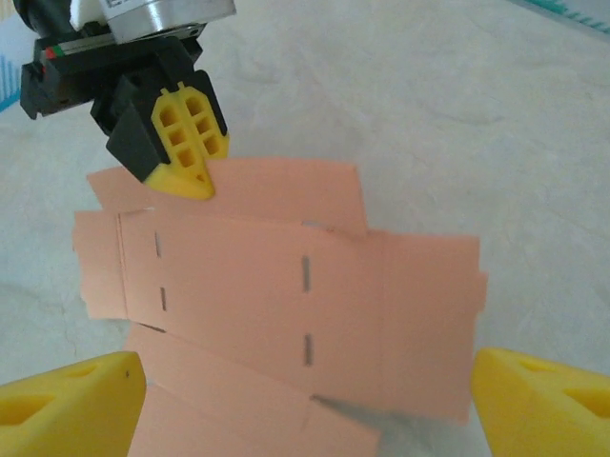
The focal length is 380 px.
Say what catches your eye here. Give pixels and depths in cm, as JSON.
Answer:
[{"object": "paper box", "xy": [287, 287], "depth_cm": 21.7}]

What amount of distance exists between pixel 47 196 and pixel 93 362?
18.31 inches

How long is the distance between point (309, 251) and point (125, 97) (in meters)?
0.13

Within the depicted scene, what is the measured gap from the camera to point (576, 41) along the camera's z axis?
13.36 inches

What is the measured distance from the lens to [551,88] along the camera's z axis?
1.064ft

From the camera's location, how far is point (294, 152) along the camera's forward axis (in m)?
0.38

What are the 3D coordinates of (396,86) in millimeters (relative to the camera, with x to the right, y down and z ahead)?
(98, -146, 377)

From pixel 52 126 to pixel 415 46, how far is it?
1.632 ft

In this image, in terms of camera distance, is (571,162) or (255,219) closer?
(255,219)

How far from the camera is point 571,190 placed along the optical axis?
27.9 cm

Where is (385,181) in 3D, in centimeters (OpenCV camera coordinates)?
(7.5, -4.3, 32.9)

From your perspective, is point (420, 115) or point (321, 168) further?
point (420, 115)

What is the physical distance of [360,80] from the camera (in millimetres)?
396

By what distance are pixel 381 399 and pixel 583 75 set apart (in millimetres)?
325

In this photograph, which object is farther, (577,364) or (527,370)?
(577,364)

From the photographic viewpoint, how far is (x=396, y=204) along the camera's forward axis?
1.035ft

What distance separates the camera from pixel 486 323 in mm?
254

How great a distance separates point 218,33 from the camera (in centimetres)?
51.8
